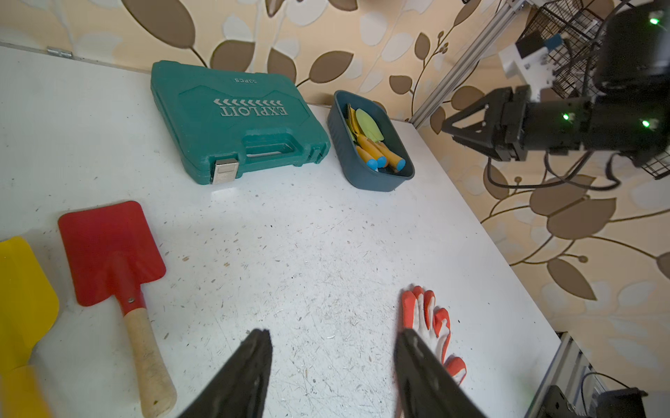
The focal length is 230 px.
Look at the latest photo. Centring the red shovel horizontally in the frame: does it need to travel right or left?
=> right
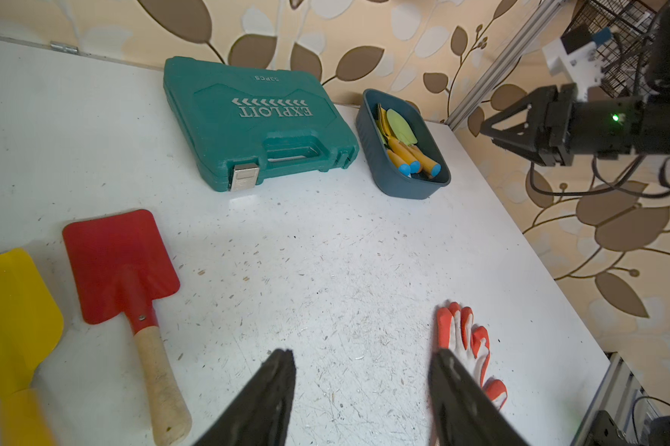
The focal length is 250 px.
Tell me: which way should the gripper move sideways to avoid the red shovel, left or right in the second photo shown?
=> right
